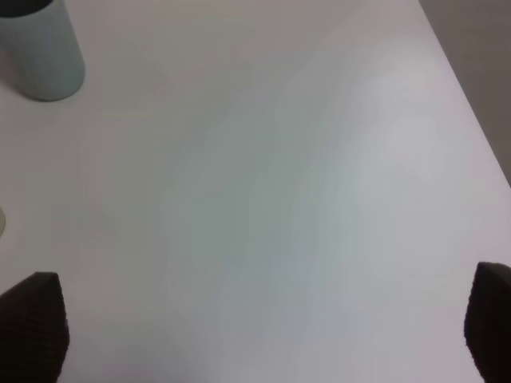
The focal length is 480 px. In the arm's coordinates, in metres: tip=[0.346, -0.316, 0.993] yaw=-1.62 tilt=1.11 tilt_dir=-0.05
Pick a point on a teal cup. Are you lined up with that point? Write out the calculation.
Teal cup: pixel (39, 48)
Going straight down, the gripper lands: below the image
Gap right in the image ≈ -0.175 m
Gap up in the image ≈ 0.311 m
Image right, in the arm's axes = (cos(yaw), sin(yaw)) = (cos(-1.62), sin(-1.62)) = (-0.049, -0.999)
Image up, in the arm's axes = (-sin(yaw), cos(yaw)) = (0.999, -0.049)
Move = gap right * image right + gap up * image up = -0.175 * (-0.049, -0.999) + 0.311 * (0.999, -0.049) = (0.319, 0.160) m
New position = tip + move = (0.346, -0.316) + (0.319, 0.160) = (0.665, -0.156) m
Length of the move = sqrt(0.319^2 + 0.160^2) = 0.357 m
Lined up (within 0.02 m)? 0.357 >= 0.02, so no
